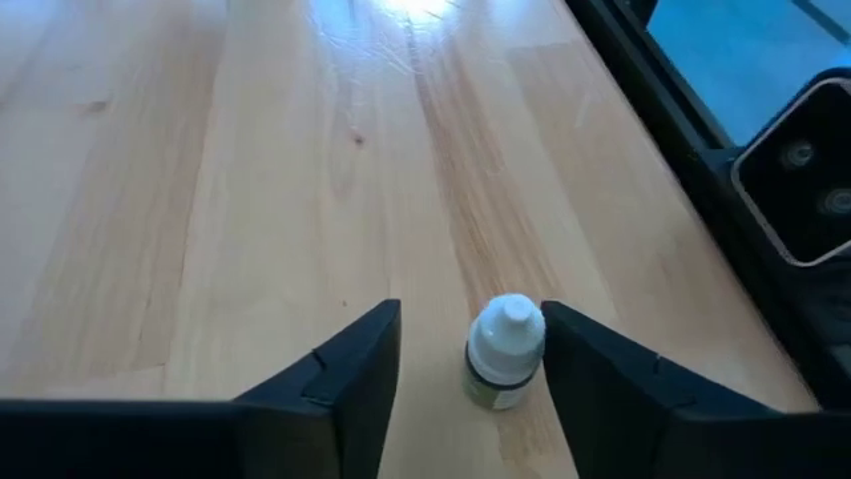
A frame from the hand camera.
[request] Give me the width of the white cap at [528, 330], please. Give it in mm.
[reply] 18 mm
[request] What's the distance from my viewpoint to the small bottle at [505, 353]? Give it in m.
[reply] 0.092 m
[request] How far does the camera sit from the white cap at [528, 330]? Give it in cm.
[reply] 8.9 cm
